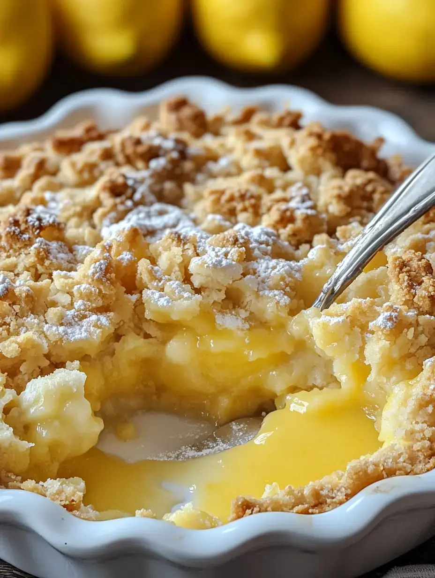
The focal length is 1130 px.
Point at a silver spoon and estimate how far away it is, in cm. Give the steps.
Location: (219, 439)
Edge pixels: (159, 459), (261, 423)
Apparent size = √((261 − 159)² + (459 − 423)²) = 108 px
Physical size ≈ 4.8 cm
Depth = focal length × physical size ÷ apparent size = 1130 × 4.8 ÷ 108 = 50.2 cm
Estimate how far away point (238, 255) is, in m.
0.500
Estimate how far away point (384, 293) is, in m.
0.494
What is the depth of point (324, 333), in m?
0.479
